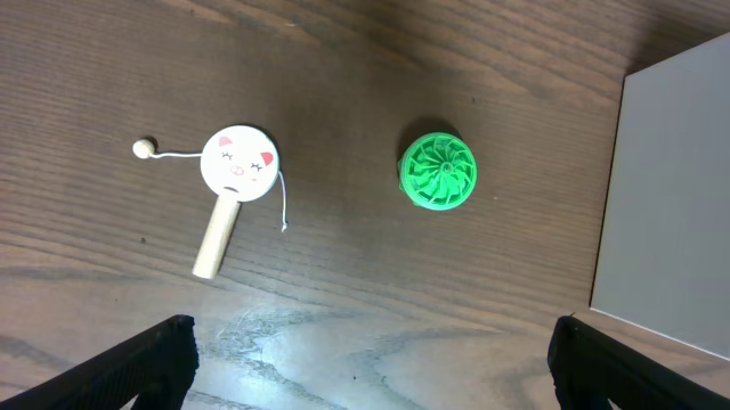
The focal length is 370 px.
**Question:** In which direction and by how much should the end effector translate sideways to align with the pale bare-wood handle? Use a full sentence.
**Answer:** Measured left/right from the fingertips, the pale bare-wood handle sits 93 millimeters to the left.

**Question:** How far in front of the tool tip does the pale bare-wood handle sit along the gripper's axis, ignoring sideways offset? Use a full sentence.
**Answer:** Projected onto the approach axis, the distance from the fingertips to the pale bare-wood handle comes to 143 millimeters.

